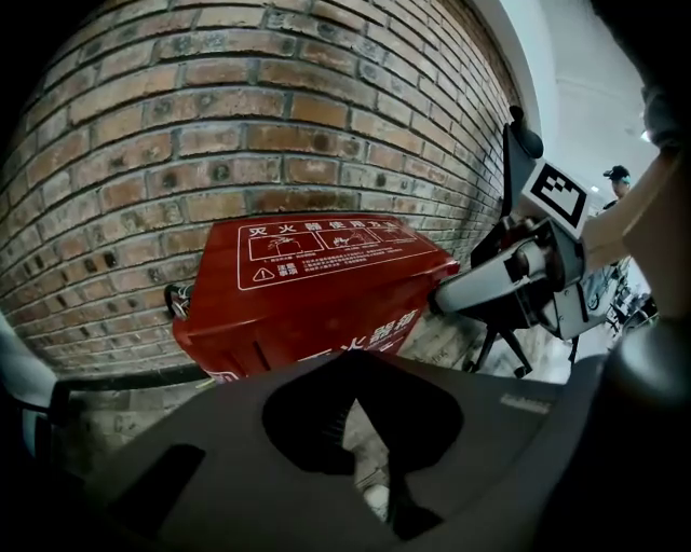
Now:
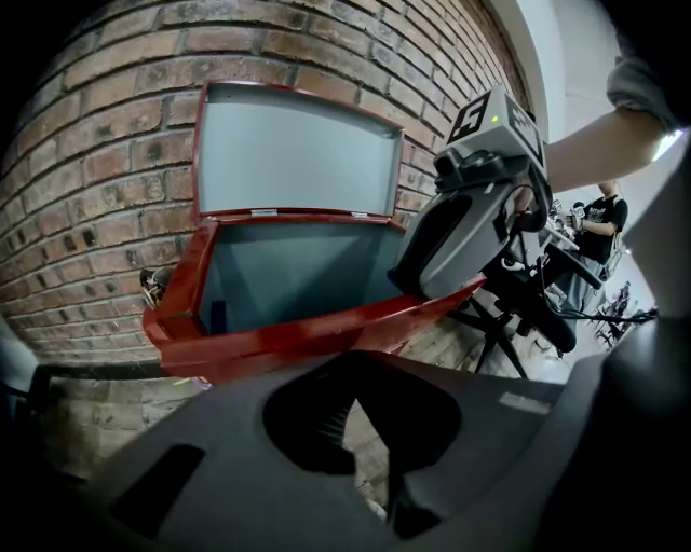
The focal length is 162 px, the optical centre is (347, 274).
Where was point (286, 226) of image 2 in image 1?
hidden
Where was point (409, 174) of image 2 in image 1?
[402, 180]
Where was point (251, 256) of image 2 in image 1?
hidden
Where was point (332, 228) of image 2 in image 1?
hidden
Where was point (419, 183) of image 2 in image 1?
[412, 188]
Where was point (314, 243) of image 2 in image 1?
hidden
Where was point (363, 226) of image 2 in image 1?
hidden
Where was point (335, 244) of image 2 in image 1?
hidden
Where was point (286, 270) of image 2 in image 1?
hidden
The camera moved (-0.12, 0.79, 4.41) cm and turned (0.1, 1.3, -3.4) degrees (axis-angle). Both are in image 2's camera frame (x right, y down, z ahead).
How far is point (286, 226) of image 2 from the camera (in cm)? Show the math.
In image 1: hidden, so can't triangulate
Depth by eye ≈ 24.8 cm
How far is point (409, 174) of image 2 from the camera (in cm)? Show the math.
In image 1: (402, 180)
Lens distortion: too large to triangulate
Depth by eye ≈ 36.9 cm
